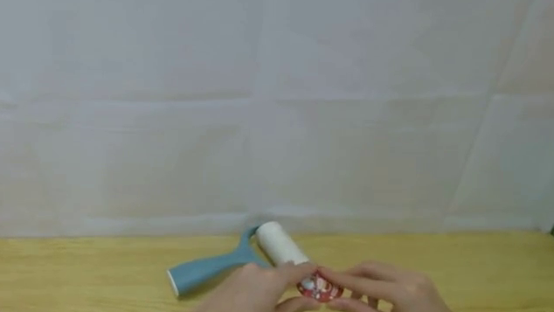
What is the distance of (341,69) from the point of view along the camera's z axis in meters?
0.569

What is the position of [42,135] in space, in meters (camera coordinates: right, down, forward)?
(-0.322, -0.033, 0.553)

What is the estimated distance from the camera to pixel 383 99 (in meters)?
0.606

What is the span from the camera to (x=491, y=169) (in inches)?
27.72

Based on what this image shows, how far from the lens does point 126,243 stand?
66.4cm

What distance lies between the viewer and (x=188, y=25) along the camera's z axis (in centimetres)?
50.9

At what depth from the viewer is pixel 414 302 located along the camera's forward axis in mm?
395

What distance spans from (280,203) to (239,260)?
0.119 metres

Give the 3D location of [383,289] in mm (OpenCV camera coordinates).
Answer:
(100, 140, 411)

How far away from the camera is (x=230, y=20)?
1.696 feet

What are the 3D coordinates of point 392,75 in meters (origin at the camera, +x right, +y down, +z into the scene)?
(0.144, -0.111, 0.587)

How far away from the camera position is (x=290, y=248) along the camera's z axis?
2.114 ft

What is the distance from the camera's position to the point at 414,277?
41.8cm
